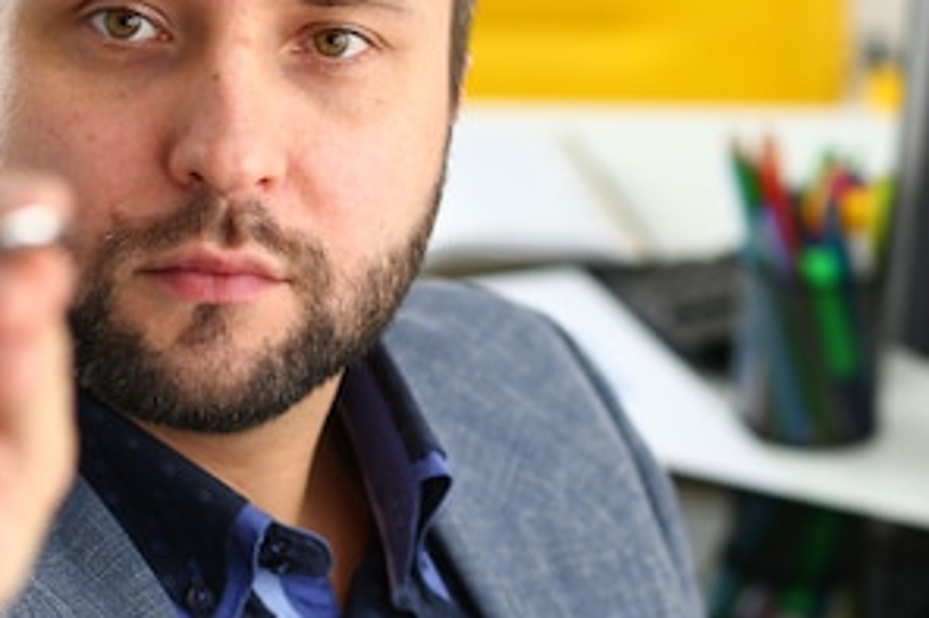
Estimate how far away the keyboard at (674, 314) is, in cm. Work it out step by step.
Edge pixels: (588, 269), (739, 269)
Actual size ≈ 11.2 cm
Size in the image = 739 − 588 = 151 px
Focal length ≈ 2620 px
Depth = focal length × actual size / size in the image = 2620 × 11.2 / 151 = 194.3 cm
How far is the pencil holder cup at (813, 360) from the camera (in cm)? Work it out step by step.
Edge pixels: (800, 276), (800, 446)
Actual size ≈ 11.3 cm
Size in the image = 446 − 276 = 170 px
Depth = focal length × actual size / size in the image = 2620 × 11.3 / 170 = 174.2 cm
